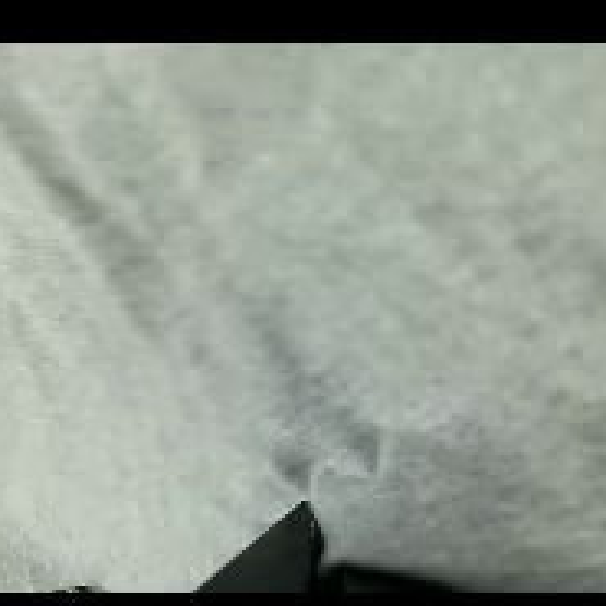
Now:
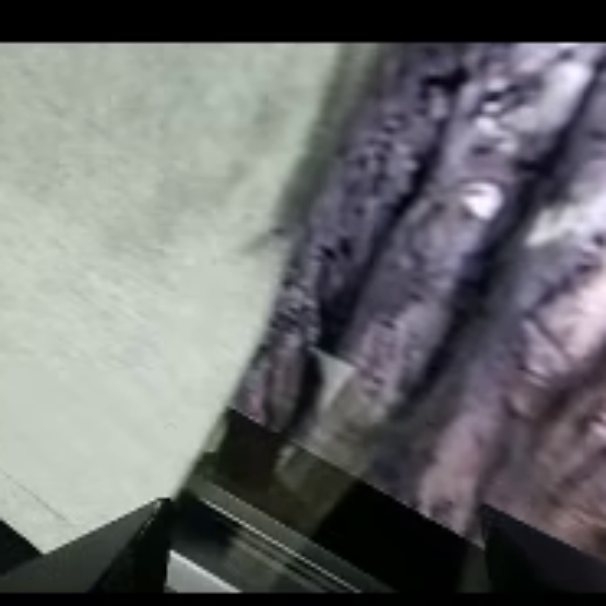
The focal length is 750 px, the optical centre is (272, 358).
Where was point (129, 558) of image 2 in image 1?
on the gripper
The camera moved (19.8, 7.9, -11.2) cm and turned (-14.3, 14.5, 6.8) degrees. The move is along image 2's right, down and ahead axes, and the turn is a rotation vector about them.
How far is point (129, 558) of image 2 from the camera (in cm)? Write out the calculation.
Match in image 1: it moves with the camera, so can't triangulate
Depth ≈ 16.3 cm
